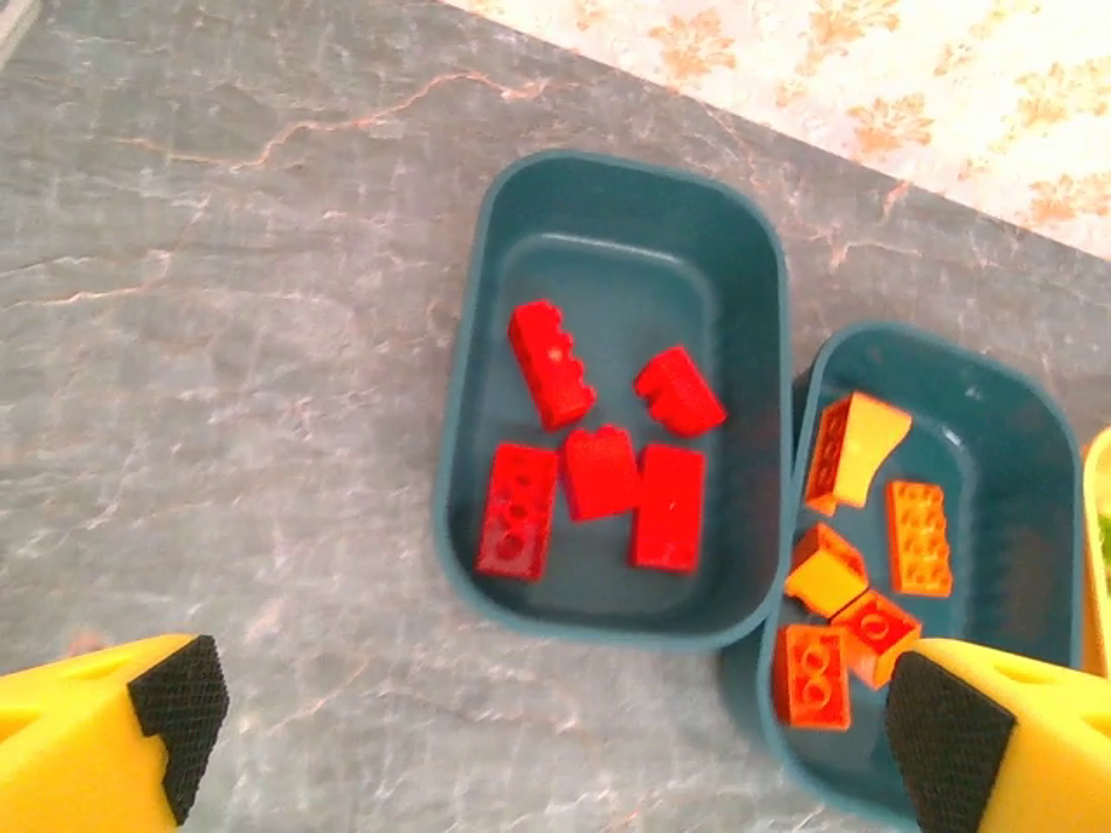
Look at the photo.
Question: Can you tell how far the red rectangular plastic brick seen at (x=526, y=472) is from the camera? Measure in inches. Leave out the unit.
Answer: 13.6

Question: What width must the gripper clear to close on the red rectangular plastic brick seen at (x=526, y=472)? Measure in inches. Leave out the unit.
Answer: 1.3

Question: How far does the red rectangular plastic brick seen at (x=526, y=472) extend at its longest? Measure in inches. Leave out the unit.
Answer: 2.6

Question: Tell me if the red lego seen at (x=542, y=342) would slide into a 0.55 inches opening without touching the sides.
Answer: No.

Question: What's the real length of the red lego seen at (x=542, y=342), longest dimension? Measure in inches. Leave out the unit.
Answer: 2.6

